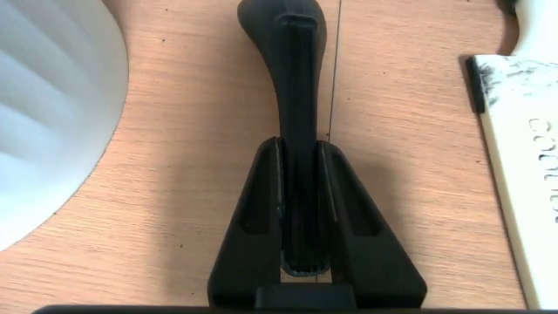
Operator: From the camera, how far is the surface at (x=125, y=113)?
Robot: Approximately 157 millimeters
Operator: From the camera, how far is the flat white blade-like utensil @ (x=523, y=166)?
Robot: Approximately 136 millimeters
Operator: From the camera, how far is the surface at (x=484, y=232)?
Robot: Approximately 139 millimeters
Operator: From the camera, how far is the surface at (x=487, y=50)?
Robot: Approximately 159 millimeters
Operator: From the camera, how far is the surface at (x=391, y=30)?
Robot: Approximately 162 millimeters
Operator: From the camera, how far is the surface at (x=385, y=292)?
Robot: Approximately 63 millimeters
